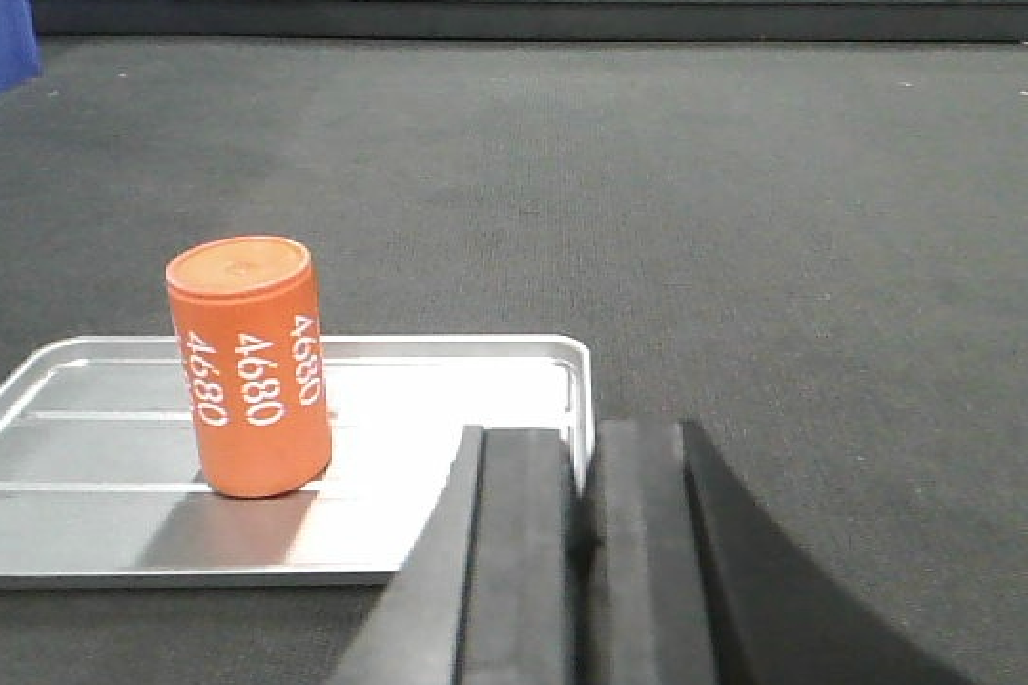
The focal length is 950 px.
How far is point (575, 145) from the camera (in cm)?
68.6
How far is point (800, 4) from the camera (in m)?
0.978
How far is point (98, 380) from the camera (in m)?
0.394
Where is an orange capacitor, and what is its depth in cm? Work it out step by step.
Position in the image: (241, 290)
Endpoints: (233, 237), (279, 492)
Size in pixels = √((279 − 233)² + (492 − 237)²) = 259 px
Physical size ≈ 8.9 cm
Distance from the camera = focal length × physical size ÷ size in pixels = 950 × 8.9 ÷ 259 = 32.6 cm
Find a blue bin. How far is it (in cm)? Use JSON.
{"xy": [0, 56], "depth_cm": 79.1}
